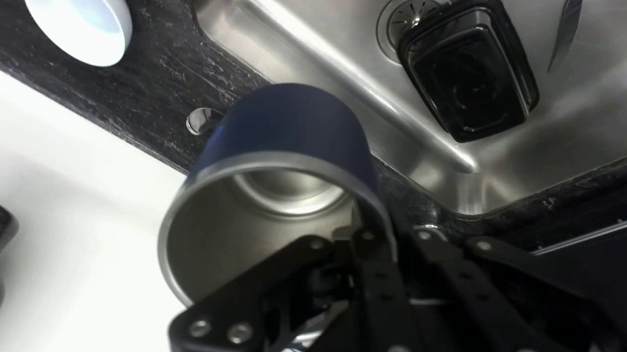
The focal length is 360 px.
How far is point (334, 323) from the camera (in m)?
0.089
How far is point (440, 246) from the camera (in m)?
0.122
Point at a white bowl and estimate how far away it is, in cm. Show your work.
Pixel: (85, 26)
Endpoints: (44, 33), (131, 33)
Apparent span = 131 - 44 = 87 px
True span ~ 10.3 cm
Depth = focal length * true span / apparent span = 360 * 10.3 / 87 = 42.6 cm
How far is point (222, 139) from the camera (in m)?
0.138
